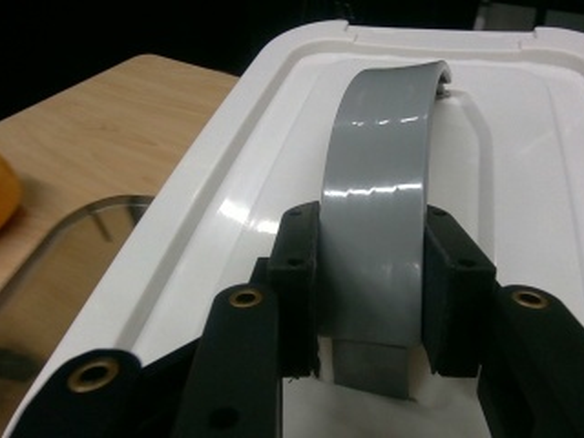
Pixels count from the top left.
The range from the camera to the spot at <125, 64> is 69 centimetres.
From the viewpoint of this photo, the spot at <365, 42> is 23 centimetres away.
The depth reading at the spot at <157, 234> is 15 centimetres.
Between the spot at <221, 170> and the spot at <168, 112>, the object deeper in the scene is the spot at <168, 112>.
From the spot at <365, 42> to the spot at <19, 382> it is 32 centimetres.
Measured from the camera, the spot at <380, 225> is 9 centimetres away.
